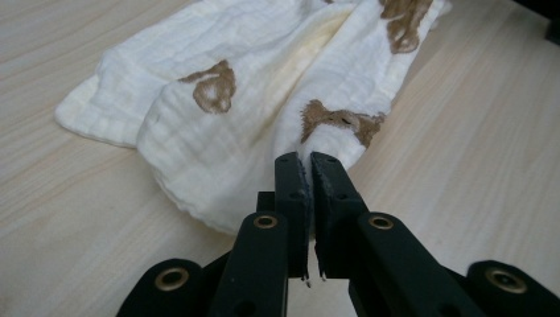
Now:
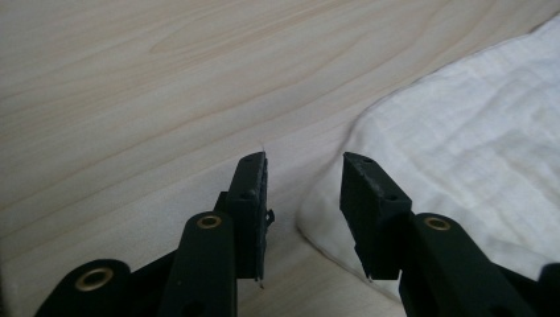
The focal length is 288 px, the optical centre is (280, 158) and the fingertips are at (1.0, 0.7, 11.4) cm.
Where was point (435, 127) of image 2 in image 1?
[166, 48]
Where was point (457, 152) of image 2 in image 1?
[180, 59]
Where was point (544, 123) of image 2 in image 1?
[242, 35]
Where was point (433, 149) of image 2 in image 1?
[162, 60]
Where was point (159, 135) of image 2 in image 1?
out of view
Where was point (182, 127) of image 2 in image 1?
out of view
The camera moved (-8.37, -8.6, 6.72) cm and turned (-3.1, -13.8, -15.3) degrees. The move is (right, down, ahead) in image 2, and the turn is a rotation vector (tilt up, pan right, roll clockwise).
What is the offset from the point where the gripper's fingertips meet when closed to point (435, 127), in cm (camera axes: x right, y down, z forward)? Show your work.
Same point in image 1: (166, 48)
Lens distortion: small
Without the rotation = (166, 48) rotated by (3.1, 13.8, 15.3) degrees = (271, 19)
Parallax in x = 271 - 435 = -164 px
Pixels from centre = 271 - 280 = -9 px
Depth = (focal length * move right - pixels from centre * move ahead) / parallax = (288 * (-8.37) - (-9) * 6.72) / (-164) = (-2410.56 - (-60.48)) / (-164) = -2350.08 / (-164) = 14.3 cm
Right of the camera = (x - centre x) * depth / focal length = (435 - 280) * 14.3 / 288 = 7.7 cm
Down from the camera = (y - centre y) * depth / focal length = (127 - 158) * 14.3 / 288 = -1.5 cm
From the fingertips = (right, down, depth) - fingertips = (7.7, -1.5, 14.3) - (1.0, 0.7, 11.4) = (6.7, -2.2, 2.9) cm
If I closed now, would that point be between the fingertips? no
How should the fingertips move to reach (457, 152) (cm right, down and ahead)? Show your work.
Same point in image 1: (180, 59)
Lens distortion: small
Without the rotation = (180, 59) rotated by (3.1, 13.8, 15.3) degrees = (281, 32)
Parallax in x = 281 - 457 = -176 px
Pixels from centre = 281 - 280 = 1 px
Depth = (focal length * move right - pixels from centre * move ahead) / parallax = (288 * (-8.37) - 1 * 6.72) / (-176) = (-2410.56 - 6.72) / (-176) = -2417.28 / (-176) = 13.7 cm
Right of the camera = (x - centre x) * depth / focal length = (457 - 280) * 13.7 / 288 = 8.4 cm
Down from the camera = (y - centre y) * depth / focal length = (152 - 158) * 13.7 / 288 = -0.3 cm
From the fingertips = (right, down, depth) - fingertips = (8.4, -0.3, 13.7) - (1.0, 0.7, 11.4) = (7.4, -1.0, 2.3) cm
If I closed now, would that point be between the fingertips? no
